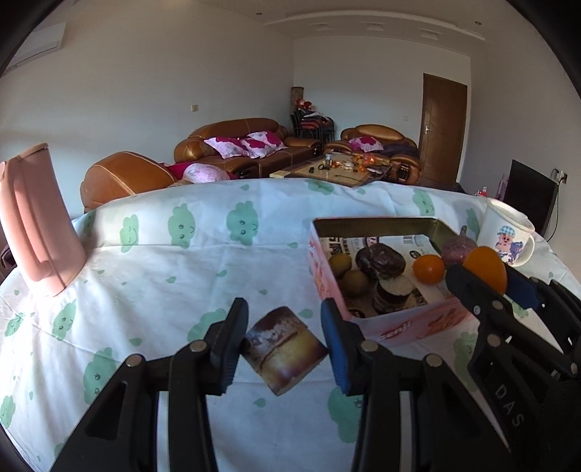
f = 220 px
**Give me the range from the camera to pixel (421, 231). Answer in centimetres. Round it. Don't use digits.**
twenty-eight centimetres

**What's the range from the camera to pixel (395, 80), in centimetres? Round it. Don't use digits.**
two hundred seventy-eight centimetres

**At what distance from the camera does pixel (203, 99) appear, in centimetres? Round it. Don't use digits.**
two hundred twenty-six centimetres

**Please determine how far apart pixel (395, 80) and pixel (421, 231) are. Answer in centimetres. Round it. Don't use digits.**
four hundred thirty-one centimetres

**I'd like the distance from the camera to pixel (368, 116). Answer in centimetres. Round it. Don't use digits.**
three hundred thirty-nine centimetres

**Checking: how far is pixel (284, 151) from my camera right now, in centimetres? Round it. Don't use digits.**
two hundred seventy-seven centimetres

